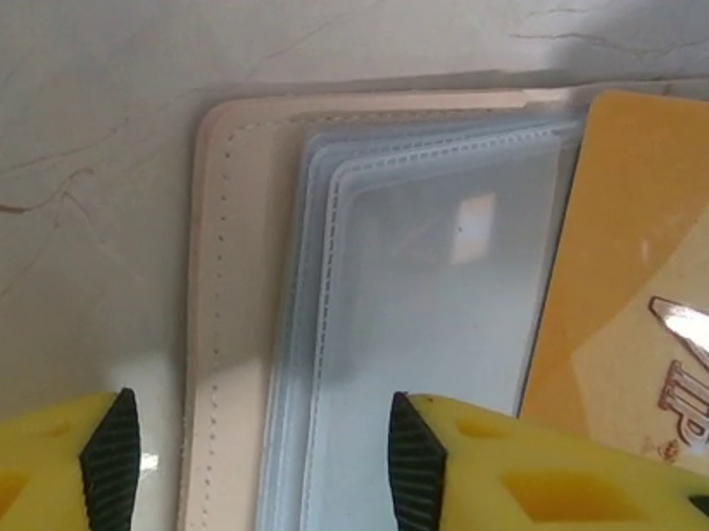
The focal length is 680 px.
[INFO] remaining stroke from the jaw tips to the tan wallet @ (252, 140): 0.02 m
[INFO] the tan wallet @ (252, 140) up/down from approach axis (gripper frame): up: 0.04 m
